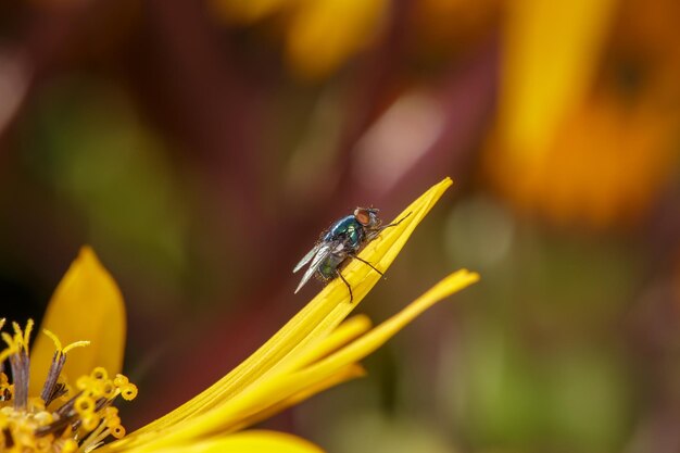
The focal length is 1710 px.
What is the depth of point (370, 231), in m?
0.142
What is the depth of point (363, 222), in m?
0.142
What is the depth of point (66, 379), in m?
0.148
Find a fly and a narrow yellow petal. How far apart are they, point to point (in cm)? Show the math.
Fly: at (342, 246), depth ≈ 14.0 cm
Narrow yellow petal: at (313, 315), depth ≈ 13.5 cm
Offset in the image plane ≈ 0.6 cm
Depth offset = 14.0 - 13.5 = 0.5 cm
Distance = √(offset in the image plane² + depth offset²) = √(0.6² + 0.5²) = 0.8 cm
